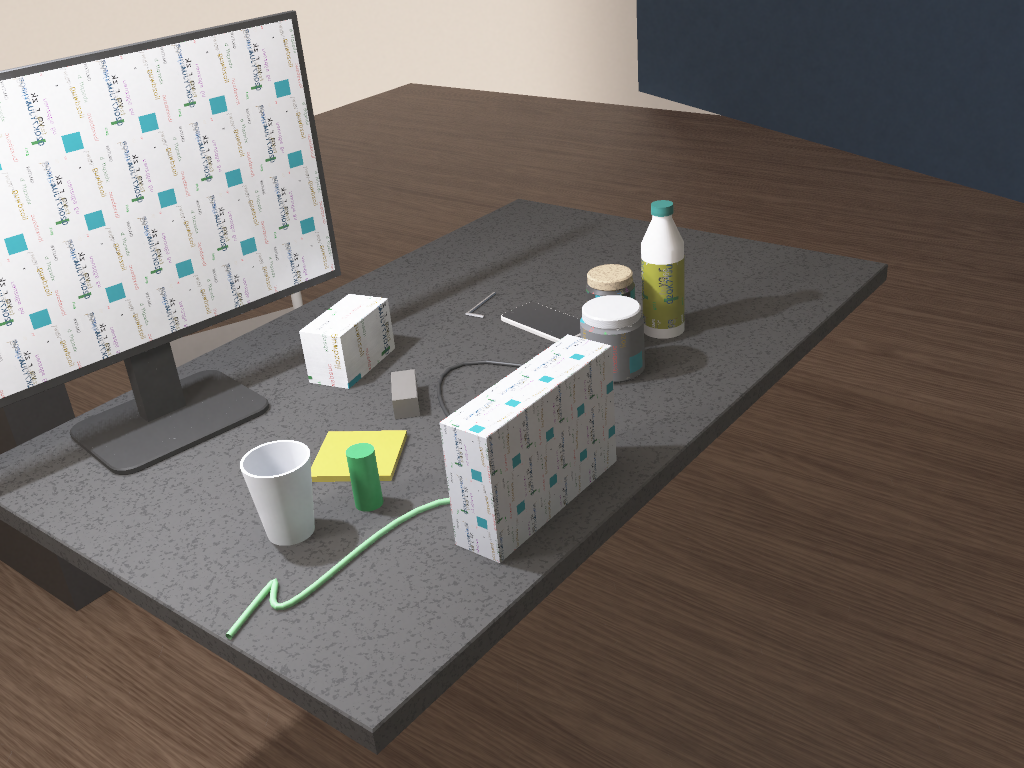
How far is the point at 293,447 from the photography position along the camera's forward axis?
1131 mm

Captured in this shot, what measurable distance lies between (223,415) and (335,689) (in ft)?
1.777

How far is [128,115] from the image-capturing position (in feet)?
4.007

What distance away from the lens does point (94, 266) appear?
124.8cm

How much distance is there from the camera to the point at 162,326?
133.2cm

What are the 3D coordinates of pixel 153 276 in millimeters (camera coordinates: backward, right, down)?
(-1303, -445, -133)

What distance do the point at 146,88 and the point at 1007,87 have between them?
404.1cm

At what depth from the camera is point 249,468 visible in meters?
1.116

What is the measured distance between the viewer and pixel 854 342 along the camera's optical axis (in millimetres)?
3435

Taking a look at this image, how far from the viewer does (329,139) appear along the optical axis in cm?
621.5

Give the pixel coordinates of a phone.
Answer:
(543, 321)

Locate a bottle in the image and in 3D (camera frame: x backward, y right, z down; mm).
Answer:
(662, 274), at (-1436, 206, -150)

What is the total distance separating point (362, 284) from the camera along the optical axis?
174.8 centimetres

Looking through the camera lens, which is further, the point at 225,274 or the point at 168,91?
the point at 225,274

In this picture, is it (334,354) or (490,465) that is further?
(334,354)

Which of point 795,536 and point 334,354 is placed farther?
point 795,536

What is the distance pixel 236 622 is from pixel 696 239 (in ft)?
3.586

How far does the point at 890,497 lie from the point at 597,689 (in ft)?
3.264

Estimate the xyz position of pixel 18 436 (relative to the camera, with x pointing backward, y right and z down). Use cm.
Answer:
(-231.1, -108.6, 11.6)
